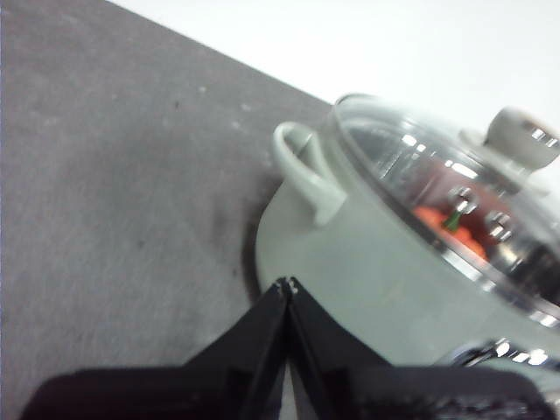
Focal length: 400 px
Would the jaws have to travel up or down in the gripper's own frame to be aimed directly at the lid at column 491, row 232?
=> Go down.
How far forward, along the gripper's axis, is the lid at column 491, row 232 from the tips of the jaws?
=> The lid at column 491, row 232: 19.7 centimeters.
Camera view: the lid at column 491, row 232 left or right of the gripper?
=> Easy: right.
